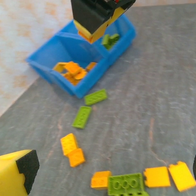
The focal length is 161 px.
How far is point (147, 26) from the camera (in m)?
0.626
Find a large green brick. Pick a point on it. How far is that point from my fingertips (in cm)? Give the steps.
Where the fingertips would meet: at (116, 157), depth ~ 9.4 cm
Large green brick: at (126, 185), depth ~ 29.3 cm
Forward = object depth - fingertip depth = 29.3 - 9.4 = 19.9 cm
Right of the fingertips ~ 2.2 cm
Down from the fingertips ~ 12.5 cm
Total distance = sqrt(forward**2 + right**2 + down**2) = sqrt(19.9**2 + 2.2**2 + 12.5**2) = 23.6 cm
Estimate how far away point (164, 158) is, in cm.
31.7
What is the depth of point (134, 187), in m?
0.284
